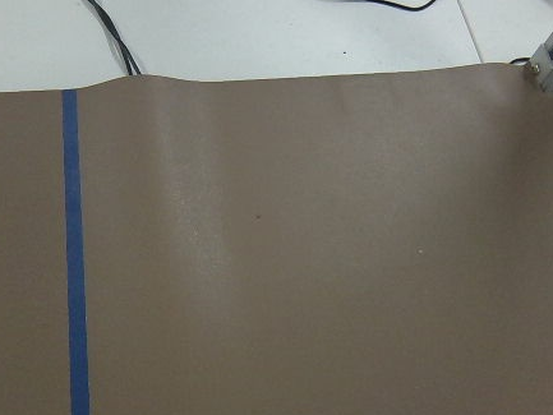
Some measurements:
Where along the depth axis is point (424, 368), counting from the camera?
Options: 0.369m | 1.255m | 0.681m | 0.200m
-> 0.369m
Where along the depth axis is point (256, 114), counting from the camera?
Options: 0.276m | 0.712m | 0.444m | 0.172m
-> 0.444m
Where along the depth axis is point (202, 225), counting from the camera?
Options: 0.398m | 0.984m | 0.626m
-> 0.398m
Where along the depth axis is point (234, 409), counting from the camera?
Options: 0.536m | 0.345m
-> 0.345m
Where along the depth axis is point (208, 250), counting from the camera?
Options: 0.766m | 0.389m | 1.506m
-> 0.389m
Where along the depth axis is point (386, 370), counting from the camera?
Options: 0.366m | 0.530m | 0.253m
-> 0.366m
